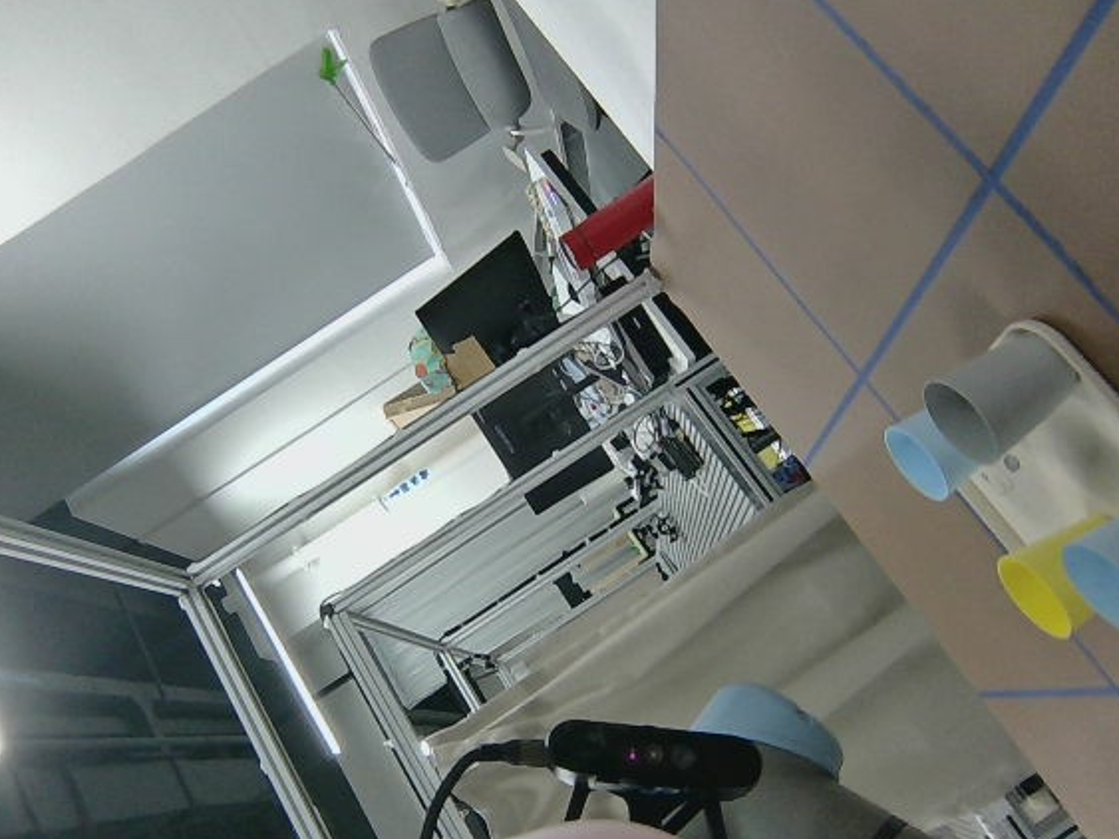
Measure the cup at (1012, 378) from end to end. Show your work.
True size ≈ 9.7 cm
Edge pixels: (946, 434), (1050, 348)
Apparent size = sqrt((1050 - 946)^2 + (434 - 348)^2) = 135 px
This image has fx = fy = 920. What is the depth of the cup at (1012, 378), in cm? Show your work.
Distance from the camera = focal length * true size / apparent size = 920 * 9.7 / 135 = 66.1 cm
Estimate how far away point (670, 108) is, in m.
1.061
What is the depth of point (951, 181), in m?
0.678
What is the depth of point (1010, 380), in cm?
66.1
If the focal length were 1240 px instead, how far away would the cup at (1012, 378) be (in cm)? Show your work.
Distance from the camera = focal length * true size / apparent size = 1240 * 9.7 / 135 = 89.1 cm
